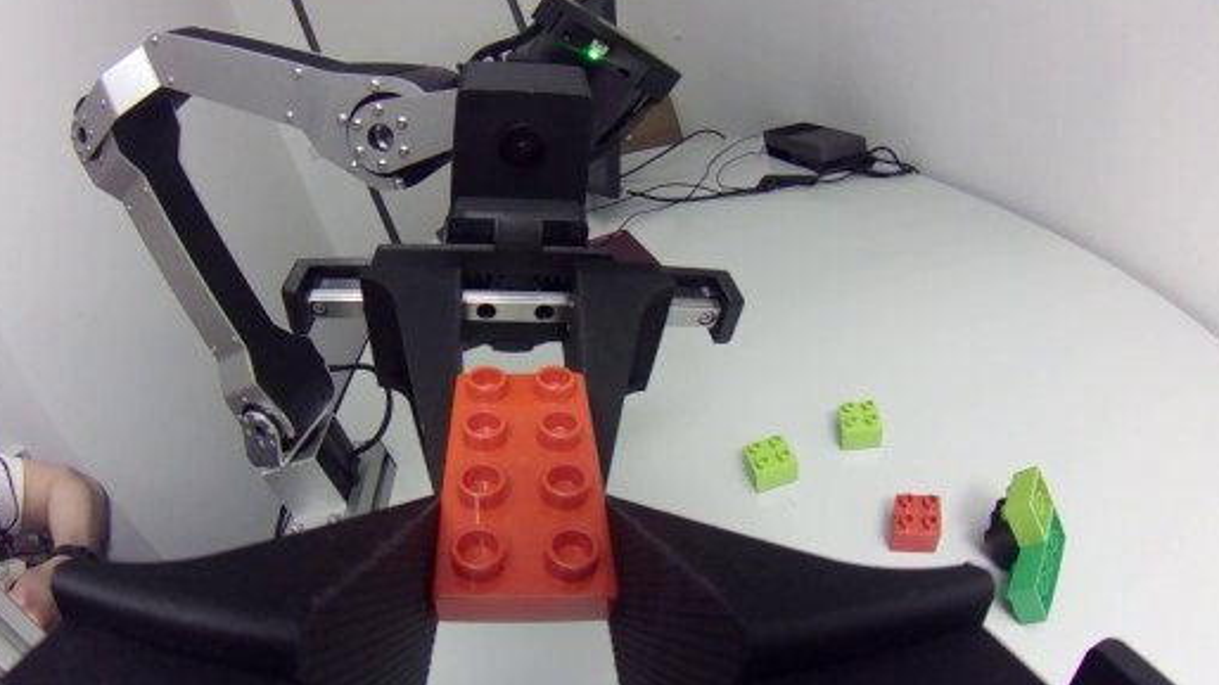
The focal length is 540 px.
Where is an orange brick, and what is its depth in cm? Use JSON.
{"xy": [522, 534], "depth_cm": 9.4}
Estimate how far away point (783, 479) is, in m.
0.34
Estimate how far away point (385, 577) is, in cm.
6.6
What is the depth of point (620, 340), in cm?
14.9
